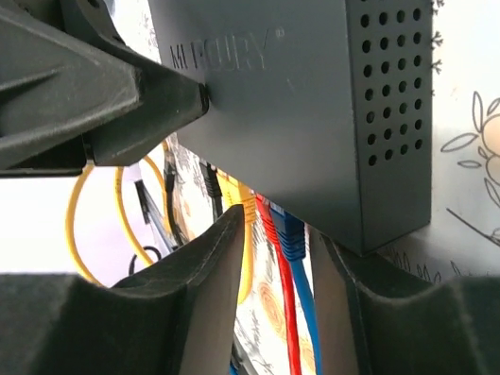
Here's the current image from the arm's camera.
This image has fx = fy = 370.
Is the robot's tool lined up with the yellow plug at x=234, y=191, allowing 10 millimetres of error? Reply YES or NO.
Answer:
NO
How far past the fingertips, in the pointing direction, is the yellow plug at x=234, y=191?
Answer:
27 millimetres
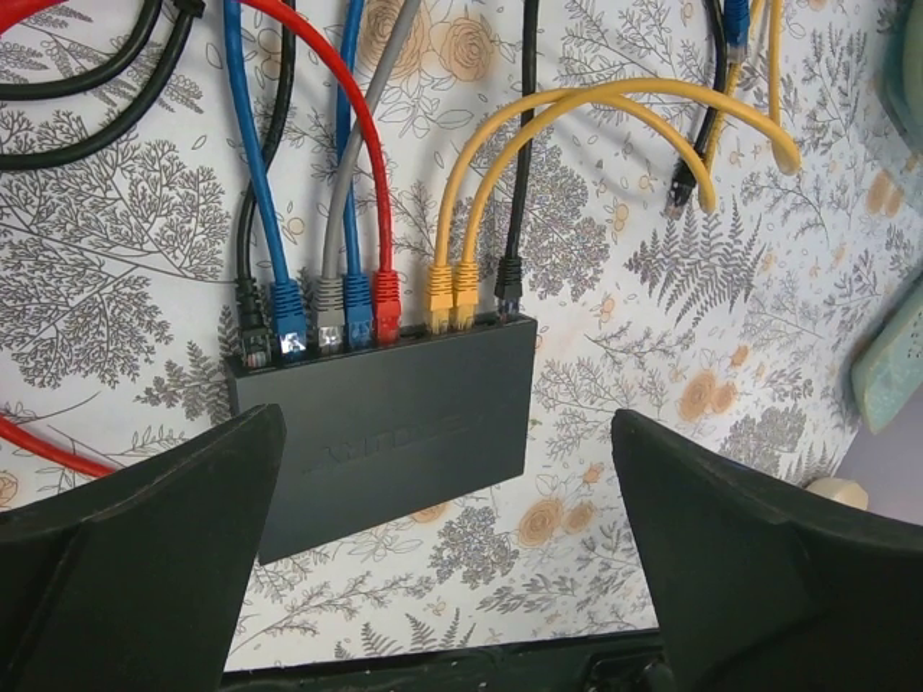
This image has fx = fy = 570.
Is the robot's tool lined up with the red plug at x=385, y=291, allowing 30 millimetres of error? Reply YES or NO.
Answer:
NO
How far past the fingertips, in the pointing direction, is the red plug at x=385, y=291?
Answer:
108 millimetres
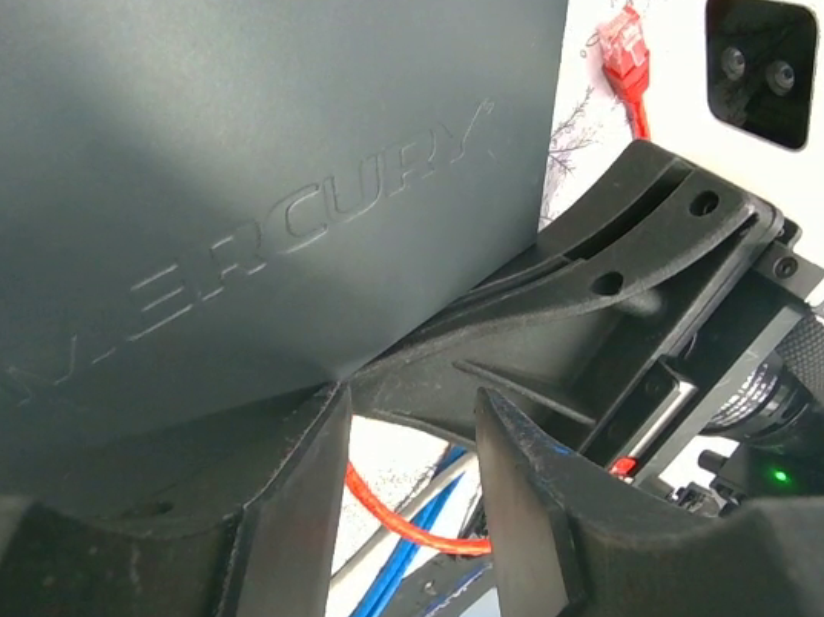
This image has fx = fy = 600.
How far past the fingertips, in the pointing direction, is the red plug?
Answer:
118 millimetres
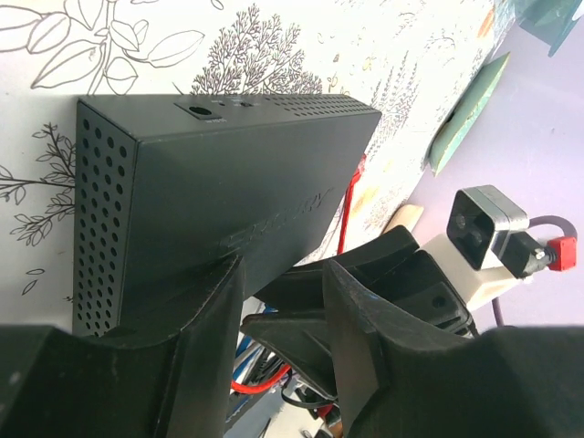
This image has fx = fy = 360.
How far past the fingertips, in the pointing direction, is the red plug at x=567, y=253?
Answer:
38 millimetres
